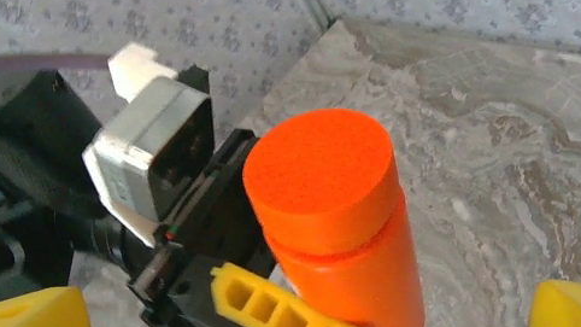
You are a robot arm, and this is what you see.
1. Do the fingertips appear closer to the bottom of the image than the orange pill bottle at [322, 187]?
yes
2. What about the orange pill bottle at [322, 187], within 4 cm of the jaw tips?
no
